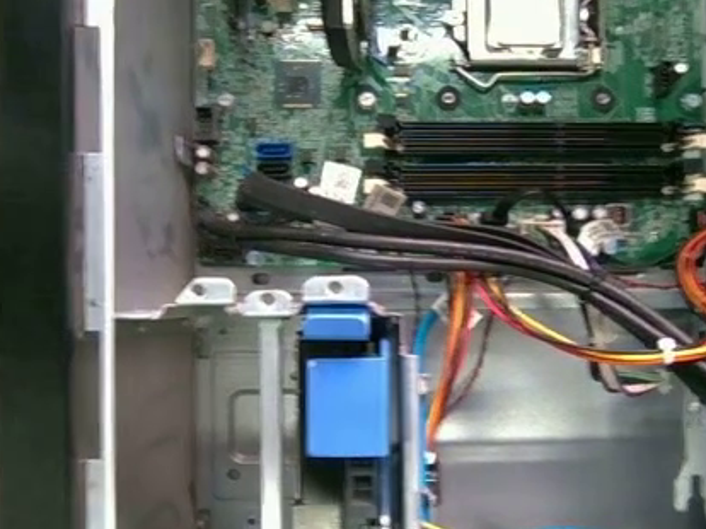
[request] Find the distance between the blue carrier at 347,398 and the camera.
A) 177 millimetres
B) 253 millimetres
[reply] A
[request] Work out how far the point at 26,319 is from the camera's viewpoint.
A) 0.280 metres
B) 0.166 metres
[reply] B
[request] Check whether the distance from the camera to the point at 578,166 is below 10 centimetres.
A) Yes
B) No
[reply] B
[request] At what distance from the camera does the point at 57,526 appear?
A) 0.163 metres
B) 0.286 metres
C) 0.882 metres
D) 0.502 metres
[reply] A
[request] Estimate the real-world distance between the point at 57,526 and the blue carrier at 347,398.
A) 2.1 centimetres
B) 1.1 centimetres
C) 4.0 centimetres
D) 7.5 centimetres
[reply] D
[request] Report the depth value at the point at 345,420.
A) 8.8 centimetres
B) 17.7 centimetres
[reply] B
